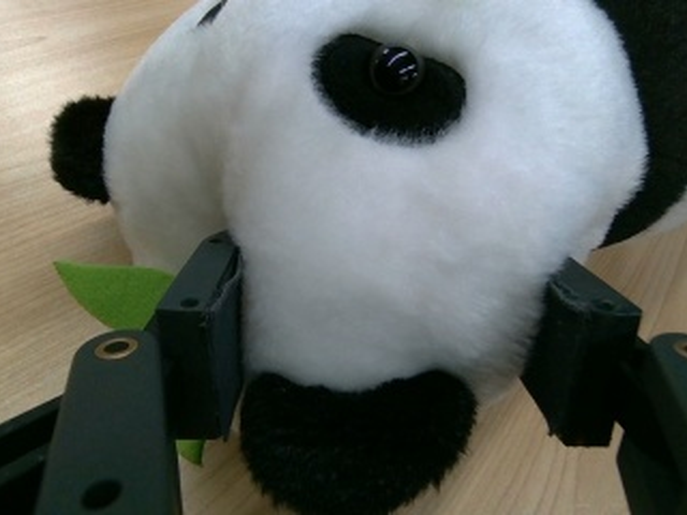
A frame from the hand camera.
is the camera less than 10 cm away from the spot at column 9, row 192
no
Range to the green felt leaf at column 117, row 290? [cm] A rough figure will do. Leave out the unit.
13
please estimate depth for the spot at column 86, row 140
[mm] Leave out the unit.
115
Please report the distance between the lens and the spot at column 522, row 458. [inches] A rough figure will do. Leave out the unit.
6
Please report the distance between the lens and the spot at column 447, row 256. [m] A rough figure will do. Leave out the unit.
0.07
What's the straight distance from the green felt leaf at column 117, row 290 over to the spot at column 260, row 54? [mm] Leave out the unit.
86
